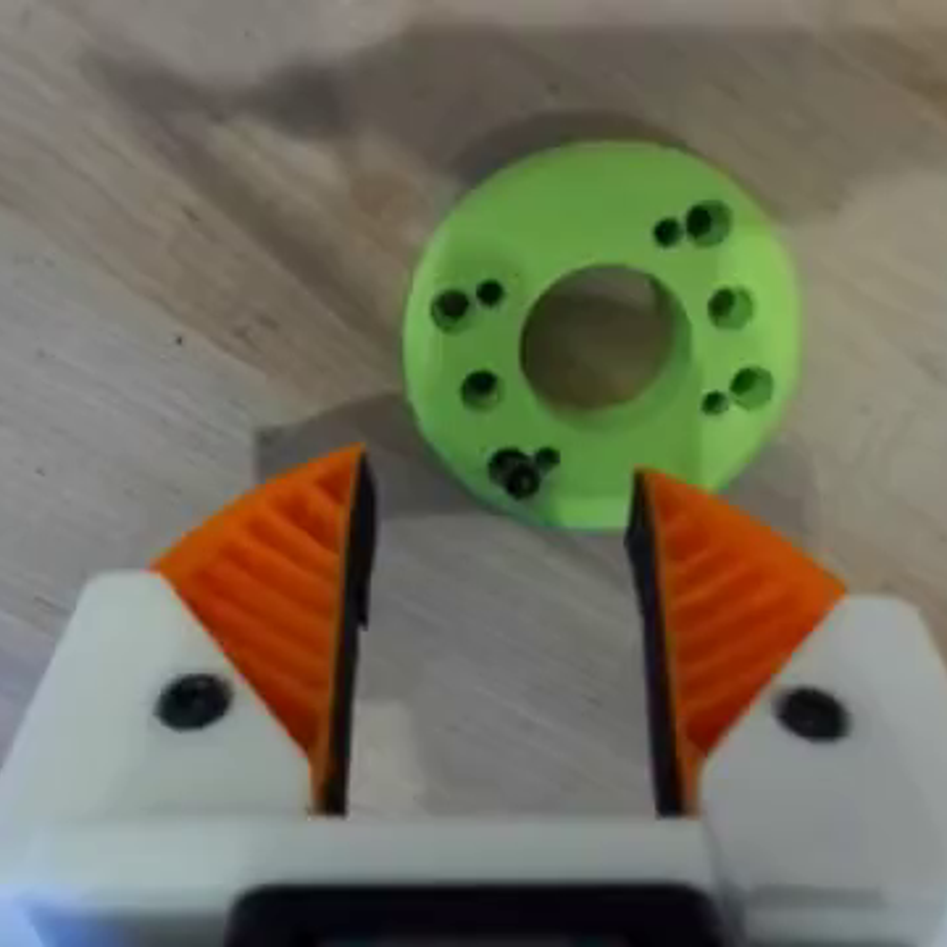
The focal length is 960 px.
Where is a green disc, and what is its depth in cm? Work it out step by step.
Position in the image: (624, 206)
Edge pixels: (406, 335), (798, 335)
Size in the image = 798 - 406 = 392 px
Actual size ≈ 8.8 cm
Distance = focal length * actual size / size in the image = 960 * 8.8 / 392 = 21.6 cm
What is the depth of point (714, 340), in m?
0.21
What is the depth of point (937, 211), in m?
0.23
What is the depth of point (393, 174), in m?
0.22
